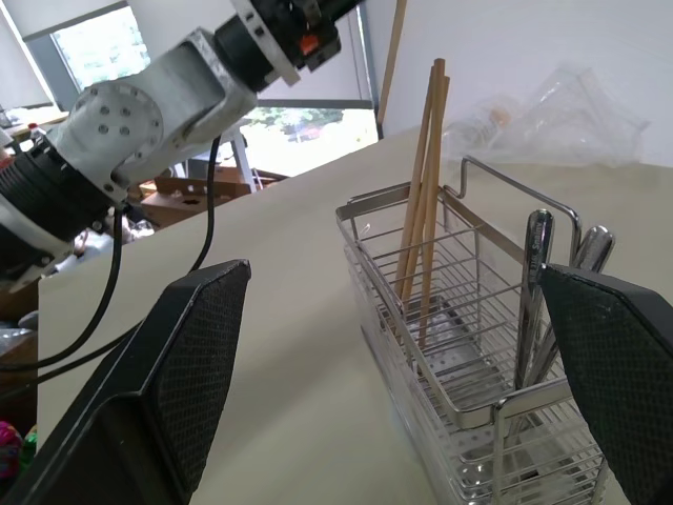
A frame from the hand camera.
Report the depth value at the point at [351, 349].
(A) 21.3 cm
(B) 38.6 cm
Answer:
(B)
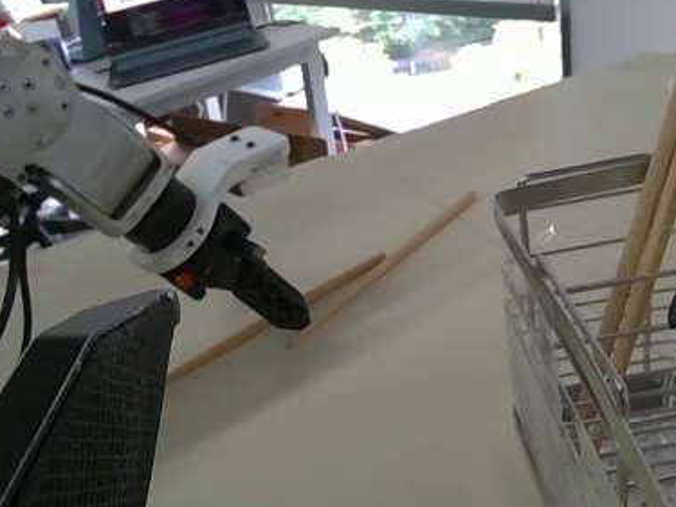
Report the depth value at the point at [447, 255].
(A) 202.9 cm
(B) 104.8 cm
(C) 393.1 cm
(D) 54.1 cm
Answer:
(D)
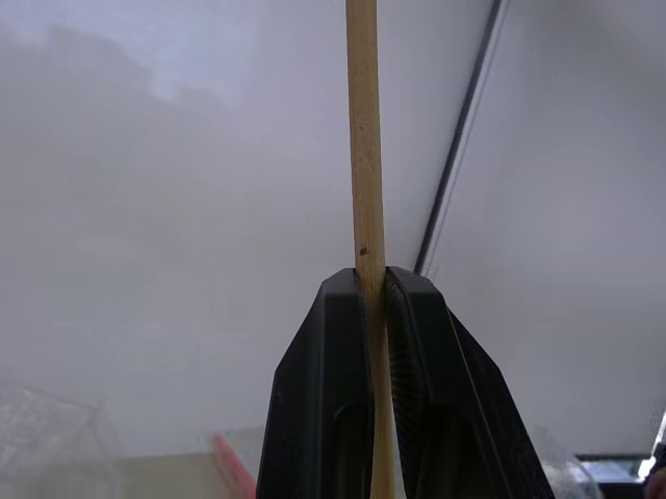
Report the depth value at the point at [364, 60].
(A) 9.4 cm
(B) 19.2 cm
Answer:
(A)
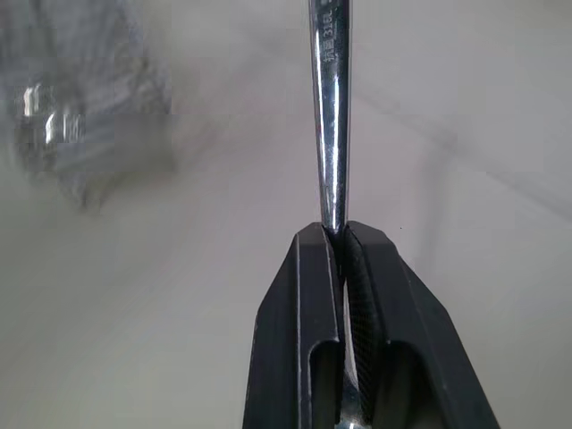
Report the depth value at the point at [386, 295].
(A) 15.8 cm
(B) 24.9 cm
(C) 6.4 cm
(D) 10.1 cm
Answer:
(C)
